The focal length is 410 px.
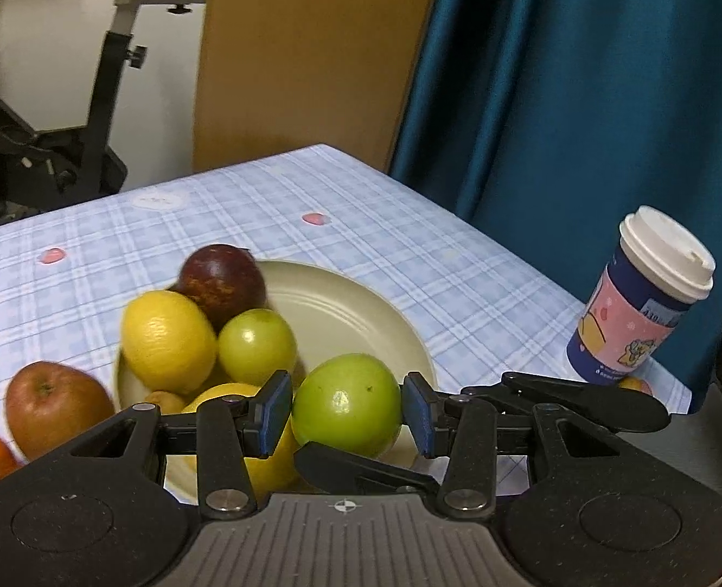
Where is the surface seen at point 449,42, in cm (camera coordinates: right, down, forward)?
(13.3, -36.6, 50.1)

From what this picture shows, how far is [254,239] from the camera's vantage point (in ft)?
1.19

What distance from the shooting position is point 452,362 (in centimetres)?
29.7

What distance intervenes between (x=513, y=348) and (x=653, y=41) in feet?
1.15

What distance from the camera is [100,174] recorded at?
2.662 ft

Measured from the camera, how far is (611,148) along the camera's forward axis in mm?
365

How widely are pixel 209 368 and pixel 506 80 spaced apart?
0.49m

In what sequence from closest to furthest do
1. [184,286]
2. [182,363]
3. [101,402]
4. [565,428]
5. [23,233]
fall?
[565,428] → [101,402] → [182,363] → [184,286] → [23,233]

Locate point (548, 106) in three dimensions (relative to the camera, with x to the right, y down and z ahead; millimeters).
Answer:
(225, -221, 409)

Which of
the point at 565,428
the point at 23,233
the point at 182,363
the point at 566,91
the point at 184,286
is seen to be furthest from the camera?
the point at 566,91

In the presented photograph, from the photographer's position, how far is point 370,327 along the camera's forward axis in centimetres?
28.9

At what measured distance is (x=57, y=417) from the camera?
5.57 inches

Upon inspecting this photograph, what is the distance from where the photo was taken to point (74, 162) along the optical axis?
0.78m

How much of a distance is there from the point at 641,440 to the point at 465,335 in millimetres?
205

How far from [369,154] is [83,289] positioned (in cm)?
47.4

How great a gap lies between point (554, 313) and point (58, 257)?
47.2cm

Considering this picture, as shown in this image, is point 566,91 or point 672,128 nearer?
point 672,128

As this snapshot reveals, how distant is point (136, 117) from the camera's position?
97.3cm

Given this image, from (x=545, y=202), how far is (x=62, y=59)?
49.48 inches

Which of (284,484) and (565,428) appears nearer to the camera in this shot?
(565,428)

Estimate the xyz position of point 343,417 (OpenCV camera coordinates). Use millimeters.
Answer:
(-6, 42, 133)

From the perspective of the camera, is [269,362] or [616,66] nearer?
[269,362]

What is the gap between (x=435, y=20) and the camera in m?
0.48
